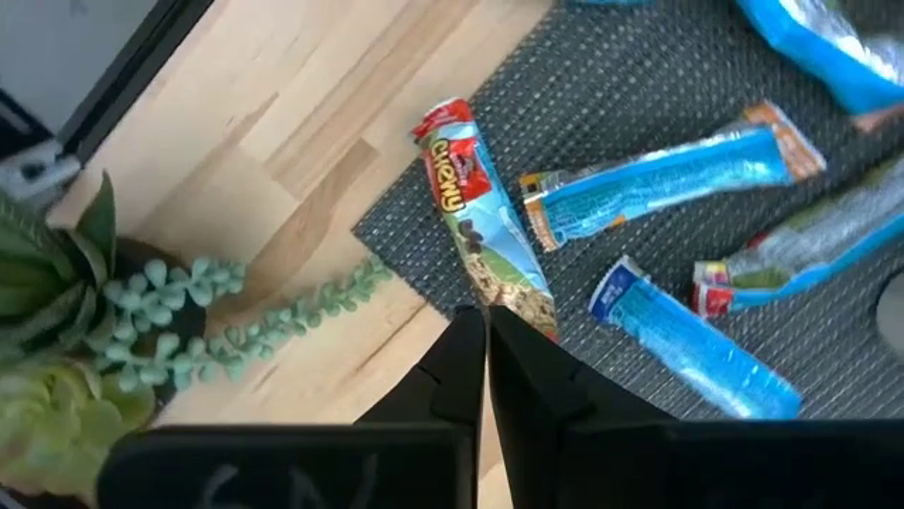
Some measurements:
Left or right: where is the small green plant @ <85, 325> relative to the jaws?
left
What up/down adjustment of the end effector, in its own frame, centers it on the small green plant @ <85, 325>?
3.1 cm down
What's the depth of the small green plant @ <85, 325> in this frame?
17.4 cm
